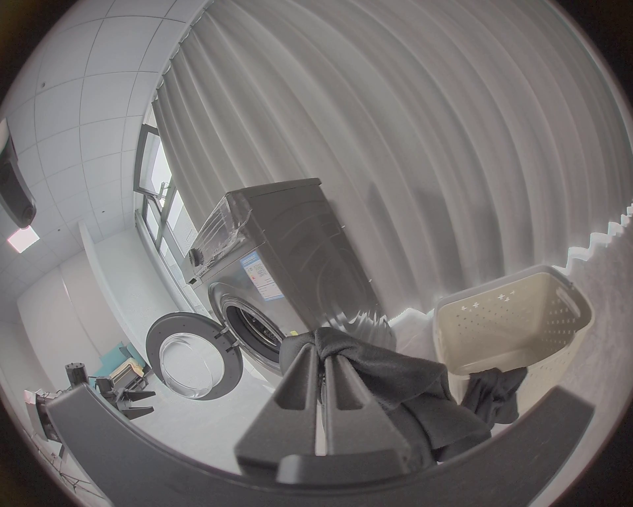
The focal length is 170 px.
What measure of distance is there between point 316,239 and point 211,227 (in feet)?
0.90

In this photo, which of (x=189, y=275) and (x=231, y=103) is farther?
(x=231, y=103)

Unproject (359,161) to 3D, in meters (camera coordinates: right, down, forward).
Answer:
(0.176, -0.374, 0.646)

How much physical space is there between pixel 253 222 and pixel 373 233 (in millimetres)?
631

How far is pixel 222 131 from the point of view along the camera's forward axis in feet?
2.75

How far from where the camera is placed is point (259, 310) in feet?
1.45

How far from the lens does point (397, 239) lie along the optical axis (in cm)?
71.8

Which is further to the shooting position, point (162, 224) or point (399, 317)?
point (162, 224)

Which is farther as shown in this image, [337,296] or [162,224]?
[162,224]

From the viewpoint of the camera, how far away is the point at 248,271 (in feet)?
1.19

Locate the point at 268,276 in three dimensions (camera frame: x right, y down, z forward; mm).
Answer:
(-99, 48, 338)

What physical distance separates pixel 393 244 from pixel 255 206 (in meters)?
0.65

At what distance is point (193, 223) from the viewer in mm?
1322

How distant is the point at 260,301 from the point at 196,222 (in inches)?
53.17

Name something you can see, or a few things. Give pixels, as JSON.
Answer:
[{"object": "basket", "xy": [515, 309]}, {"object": "cloth", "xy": [390, 380]}]

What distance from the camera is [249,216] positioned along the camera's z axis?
32.3 centimetres

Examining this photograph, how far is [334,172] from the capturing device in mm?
749

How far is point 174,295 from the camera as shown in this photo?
3099 mm
